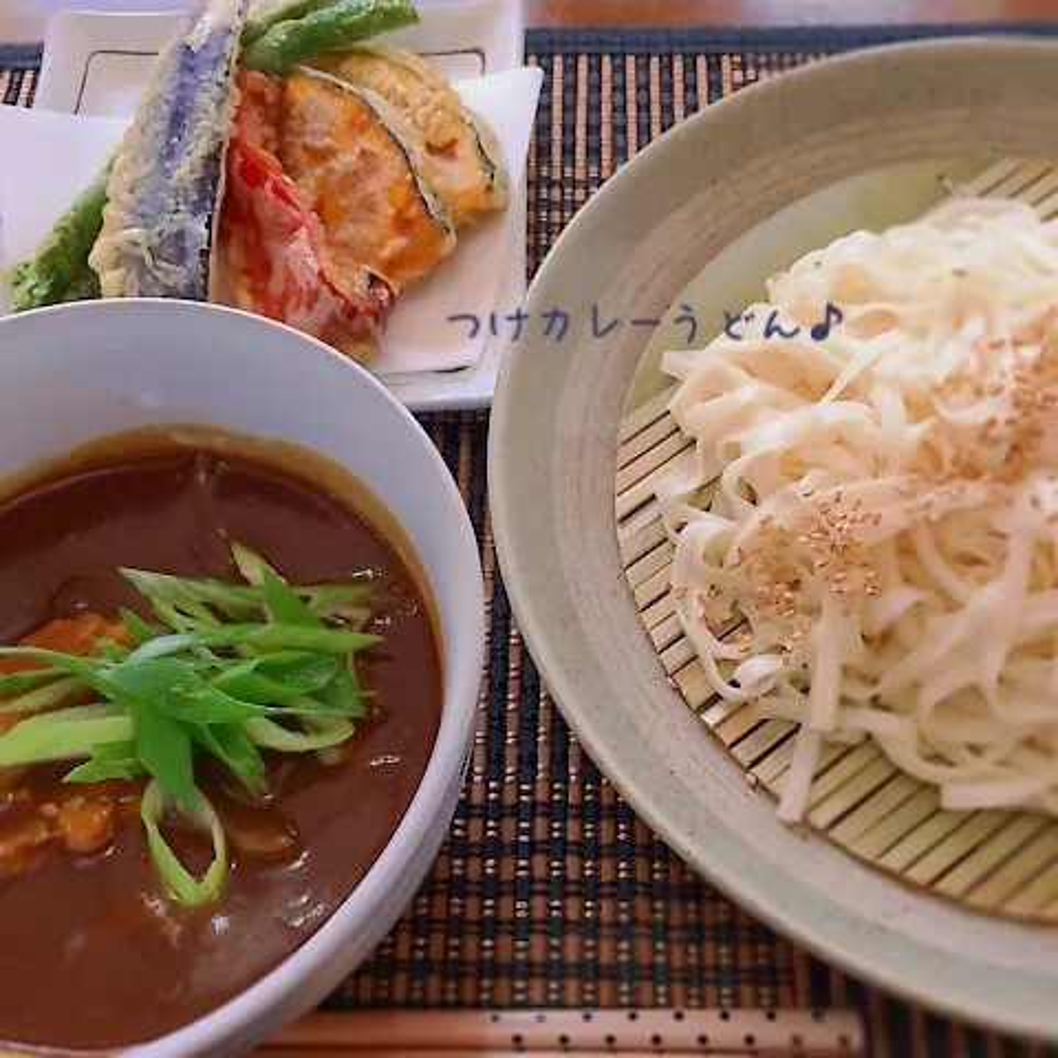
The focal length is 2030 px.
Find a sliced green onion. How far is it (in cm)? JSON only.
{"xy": [261, 640], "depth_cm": 43.8}
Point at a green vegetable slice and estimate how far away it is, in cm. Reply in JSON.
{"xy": [168, 856], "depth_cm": 42.1}
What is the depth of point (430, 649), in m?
0.446
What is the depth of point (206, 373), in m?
0.467
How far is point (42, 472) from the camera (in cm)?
48.2
